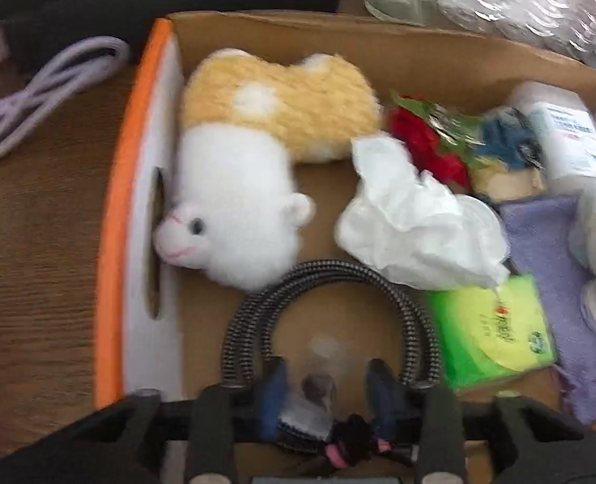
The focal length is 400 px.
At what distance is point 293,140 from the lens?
177 millimetres

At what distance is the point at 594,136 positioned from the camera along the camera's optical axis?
8.03 inches

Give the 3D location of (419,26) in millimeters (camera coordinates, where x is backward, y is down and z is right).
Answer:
(-193, -123, 66)

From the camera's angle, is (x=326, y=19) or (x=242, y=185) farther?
(x=326, y=19)

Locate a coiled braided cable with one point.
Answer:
(329, 298)

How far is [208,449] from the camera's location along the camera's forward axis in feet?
0.22

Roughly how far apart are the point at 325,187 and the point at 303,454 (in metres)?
0.14

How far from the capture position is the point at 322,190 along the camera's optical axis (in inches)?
8.43

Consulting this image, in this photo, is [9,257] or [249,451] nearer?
[249,451]

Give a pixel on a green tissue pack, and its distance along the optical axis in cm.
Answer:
(494,330), 16.5 cm

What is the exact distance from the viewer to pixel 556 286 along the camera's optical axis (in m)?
0.19

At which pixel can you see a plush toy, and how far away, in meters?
(245, 170), 0.159 meters

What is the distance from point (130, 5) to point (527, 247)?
0.980 feet

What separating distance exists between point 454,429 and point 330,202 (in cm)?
15.3

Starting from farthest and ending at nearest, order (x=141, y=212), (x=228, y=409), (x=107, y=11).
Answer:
(x=107, y=11) → (x=141, y=212) → (x=228, y=409)

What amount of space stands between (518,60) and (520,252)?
4.98 inches

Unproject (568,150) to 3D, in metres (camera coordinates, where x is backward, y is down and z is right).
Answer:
(-0.198, -0.060, 0.164)

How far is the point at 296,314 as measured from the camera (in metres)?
0.18

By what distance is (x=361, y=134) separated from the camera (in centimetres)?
19.5

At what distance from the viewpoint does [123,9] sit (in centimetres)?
22.3
